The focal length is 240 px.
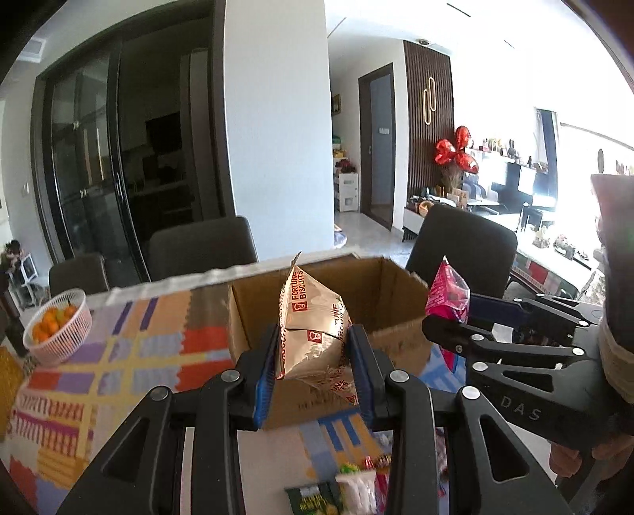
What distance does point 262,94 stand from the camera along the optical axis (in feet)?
3.477

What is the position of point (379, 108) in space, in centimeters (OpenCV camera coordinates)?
(90.8, -223.5, 276.0)

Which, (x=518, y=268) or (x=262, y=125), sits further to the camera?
(x=518, y=268)

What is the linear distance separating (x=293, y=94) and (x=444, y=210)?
40.36 inches

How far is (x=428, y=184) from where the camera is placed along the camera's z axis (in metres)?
2.416

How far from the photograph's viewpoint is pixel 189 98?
111.3 centimetres

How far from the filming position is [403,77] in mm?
1829

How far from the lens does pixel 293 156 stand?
4.217ft

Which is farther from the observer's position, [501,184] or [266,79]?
[501,184]

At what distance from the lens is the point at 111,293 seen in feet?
1.862

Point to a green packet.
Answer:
(313,501)

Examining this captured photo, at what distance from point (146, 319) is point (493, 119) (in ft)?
12.862

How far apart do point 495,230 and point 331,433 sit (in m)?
0.710

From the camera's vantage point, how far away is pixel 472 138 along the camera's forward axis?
86.79 inches

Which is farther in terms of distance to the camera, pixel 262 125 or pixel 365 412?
pixel 262 125

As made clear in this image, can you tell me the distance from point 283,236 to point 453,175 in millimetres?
2080

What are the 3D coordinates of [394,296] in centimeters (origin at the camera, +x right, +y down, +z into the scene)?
(12.2, 4.0, 35.2)

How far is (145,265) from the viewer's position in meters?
1.416
